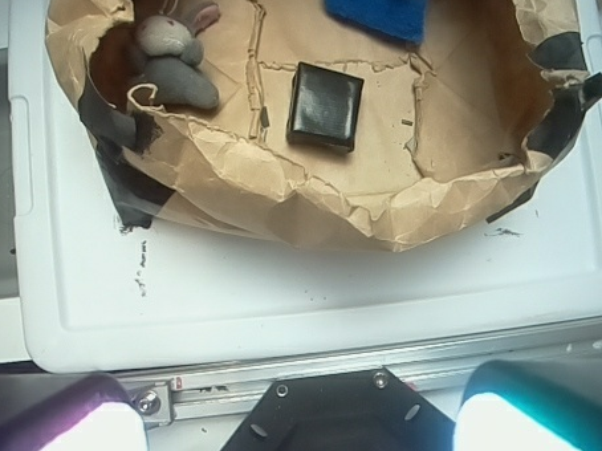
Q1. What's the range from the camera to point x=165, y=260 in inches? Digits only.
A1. 11.3

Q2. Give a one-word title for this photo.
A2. Toys

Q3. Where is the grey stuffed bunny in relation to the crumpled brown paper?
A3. Inside the brown paper container

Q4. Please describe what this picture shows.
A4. A torn brown paper container with black tape on it sits on a white plastic surface and holds a grey plush toy, a shiny black block and a piece of blue material.

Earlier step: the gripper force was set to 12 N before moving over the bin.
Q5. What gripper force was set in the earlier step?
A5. The gripper force was set to 12 N.

